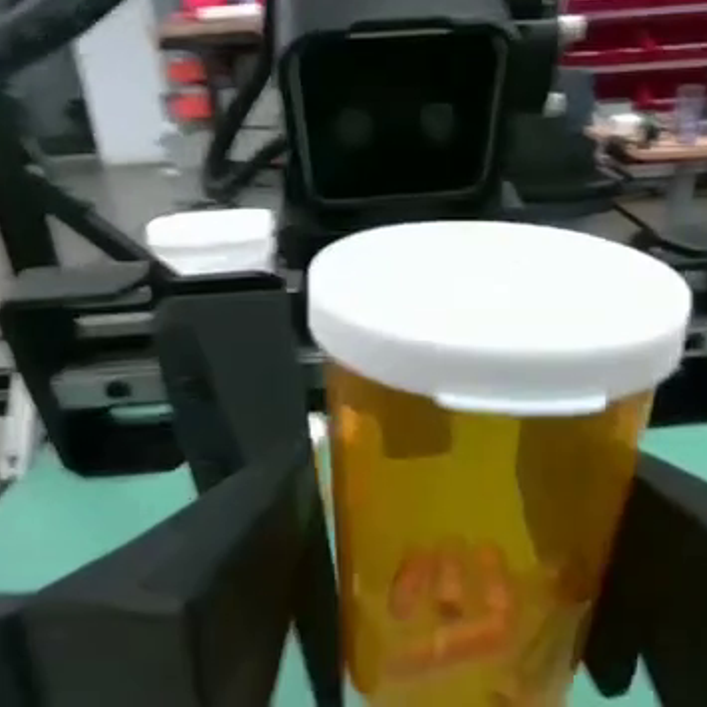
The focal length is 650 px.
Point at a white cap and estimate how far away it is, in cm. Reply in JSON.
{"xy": [516, 319], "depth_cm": 7.3}
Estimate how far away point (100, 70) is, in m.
4.77
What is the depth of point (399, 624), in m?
0.08
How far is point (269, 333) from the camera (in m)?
0.13
